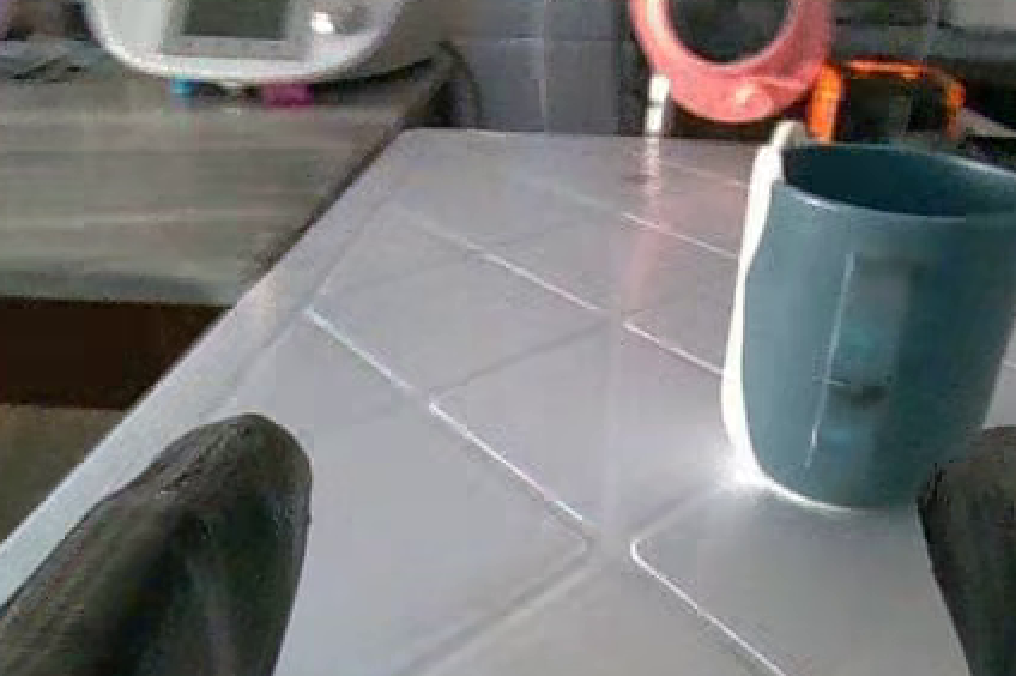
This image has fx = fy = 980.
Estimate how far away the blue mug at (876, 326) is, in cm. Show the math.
Real size ≈ 7.2 cm
Opposite edges: (734, 306), (1007, 346)
Size in pixels = √((1007 - 734)² + (346 - 306)²) = 276 px
Distance = focal length × real size / size in pixels = 980 × 7.2 / 276 = 25.6 cm
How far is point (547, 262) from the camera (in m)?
0.48
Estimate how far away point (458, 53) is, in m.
1.03
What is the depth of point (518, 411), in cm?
33.6
